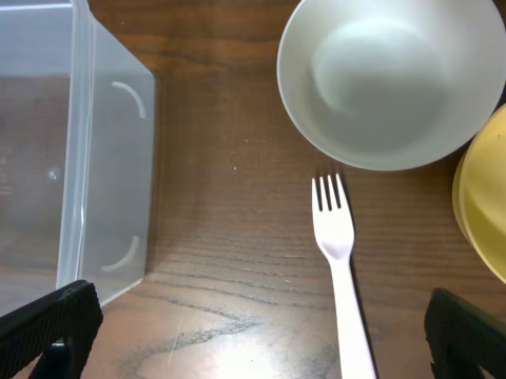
How far is the container at 39,90 displaced sideways from the gripper fingers in centimetres?
17.8 to the left

Given the gripper's current pointing direction, how far ahead of the fingertips is the white plastic fork in centimetres? Leave out the unit.
12.6

How much farther forward along the gripper's pointing direction is the white bowl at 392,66 than the fingertips in centimetres? Leave out the unit.
16.9

how much to move the arm left or right and up or down so it lines up with the white bowl
Measure in centimetres.
8.9 to the right; 5.0 up

